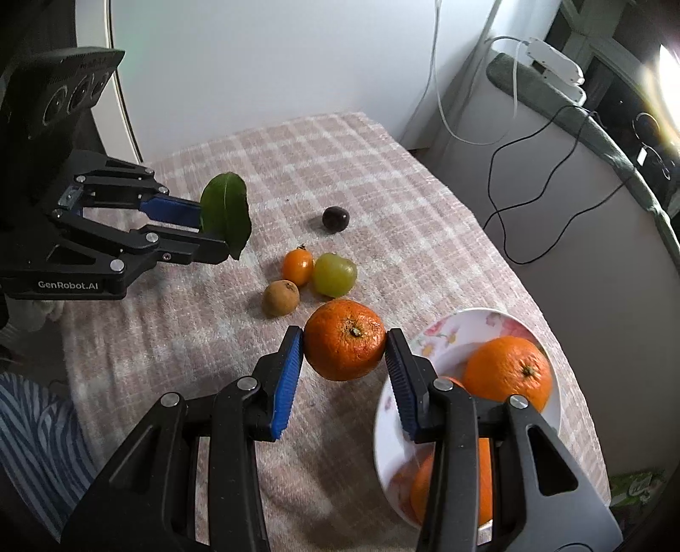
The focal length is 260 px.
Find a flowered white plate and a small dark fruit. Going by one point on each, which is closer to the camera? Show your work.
Flowered white plate: at (449, 342), depth ≈ 17.4 cm
Small dark fruit: at (336, 217), depth ≈ 22.6 cm
Depths: 17.4 < 22.6
Closer to the camera: flowered white plate
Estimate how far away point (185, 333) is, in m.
0.16
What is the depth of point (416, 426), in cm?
6.5
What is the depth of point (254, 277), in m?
0.20
